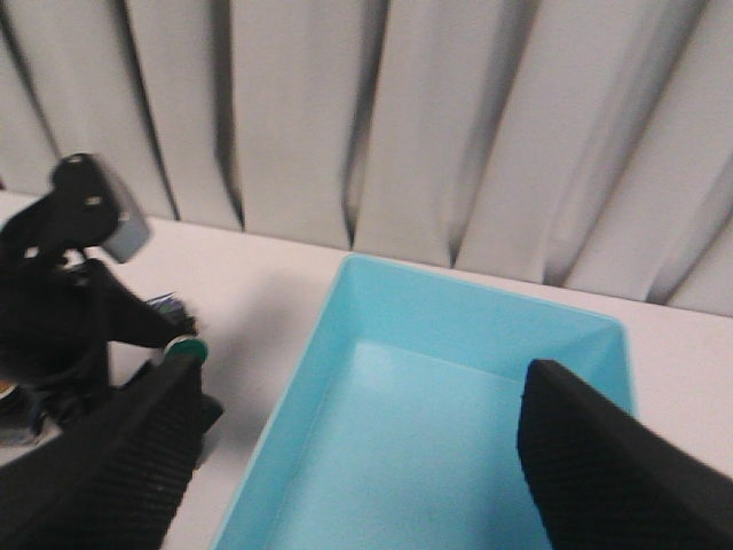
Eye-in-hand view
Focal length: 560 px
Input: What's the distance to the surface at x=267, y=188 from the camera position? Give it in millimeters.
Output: 593 mm.
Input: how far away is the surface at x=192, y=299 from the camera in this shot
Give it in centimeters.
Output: 57.3 cm.
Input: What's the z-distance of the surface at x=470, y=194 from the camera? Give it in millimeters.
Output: 577 mm.
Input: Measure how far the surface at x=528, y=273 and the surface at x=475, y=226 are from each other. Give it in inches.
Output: 3.6 in.
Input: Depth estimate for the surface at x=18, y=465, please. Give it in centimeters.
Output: 7.2 cm.
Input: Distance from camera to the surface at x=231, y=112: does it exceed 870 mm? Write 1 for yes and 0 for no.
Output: 0
